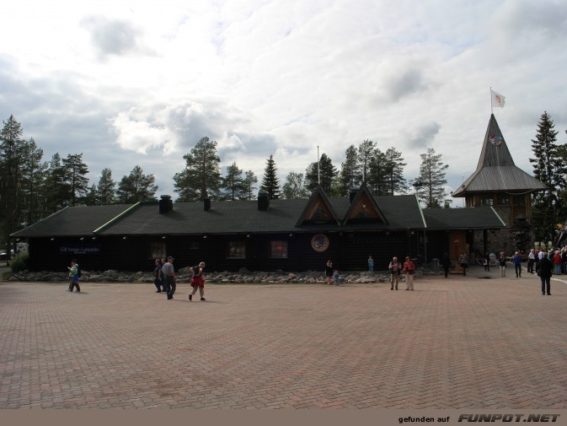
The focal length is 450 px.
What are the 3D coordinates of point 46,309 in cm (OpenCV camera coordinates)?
(-851, 345, 1615)

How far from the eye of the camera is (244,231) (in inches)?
1222

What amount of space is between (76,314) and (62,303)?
3977 millimetres

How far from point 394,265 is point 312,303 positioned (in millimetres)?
6546

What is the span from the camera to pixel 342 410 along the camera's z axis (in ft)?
18.6

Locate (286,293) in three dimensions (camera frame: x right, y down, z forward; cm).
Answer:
(16, 381, 2122)

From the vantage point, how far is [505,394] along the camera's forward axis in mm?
6151

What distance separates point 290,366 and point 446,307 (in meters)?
8.91

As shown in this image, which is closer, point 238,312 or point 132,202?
point 238,312

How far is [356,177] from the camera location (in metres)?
71.3

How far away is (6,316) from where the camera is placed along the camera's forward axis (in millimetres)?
14240

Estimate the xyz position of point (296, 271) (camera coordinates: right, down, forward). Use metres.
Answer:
(0.92, 3.98, 30.86)

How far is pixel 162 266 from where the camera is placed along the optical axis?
22.2 metres

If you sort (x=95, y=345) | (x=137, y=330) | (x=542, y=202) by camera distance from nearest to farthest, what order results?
(x=95, y=345) < (x=137, y=330) < (x=542, y=202)

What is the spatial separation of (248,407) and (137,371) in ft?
8.68

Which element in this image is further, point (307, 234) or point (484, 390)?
point (307, 234)

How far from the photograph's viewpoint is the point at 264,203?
115 feet

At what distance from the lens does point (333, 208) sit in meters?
31.7

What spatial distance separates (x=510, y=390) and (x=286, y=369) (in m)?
3.36

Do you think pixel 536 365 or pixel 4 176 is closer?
pixel 536 365

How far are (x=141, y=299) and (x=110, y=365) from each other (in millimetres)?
11740

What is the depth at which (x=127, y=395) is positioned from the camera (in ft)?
20.7

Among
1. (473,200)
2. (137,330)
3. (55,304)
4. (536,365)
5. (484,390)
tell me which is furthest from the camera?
(473,200)
